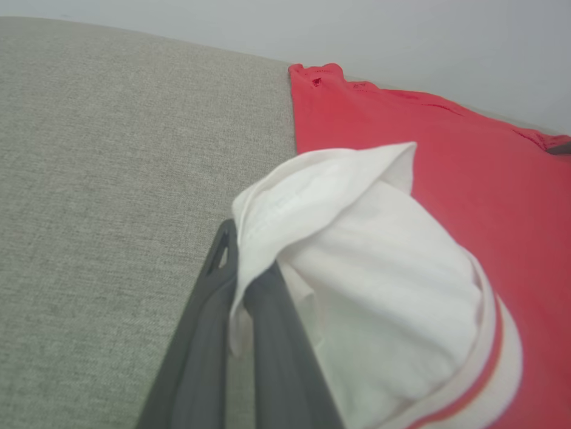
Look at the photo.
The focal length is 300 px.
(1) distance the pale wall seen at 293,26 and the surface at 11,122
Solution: 438 millimetres.
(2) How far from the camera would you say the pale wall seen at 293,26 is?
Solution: 478 millimetres.
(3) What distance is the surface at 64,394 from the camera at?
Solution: 103 millimetres.
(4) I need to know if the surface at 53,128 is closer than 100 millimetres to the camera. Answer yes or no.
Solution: No.
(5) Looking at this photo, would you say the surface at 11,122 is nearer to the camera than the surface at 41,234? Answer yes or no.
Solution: No.
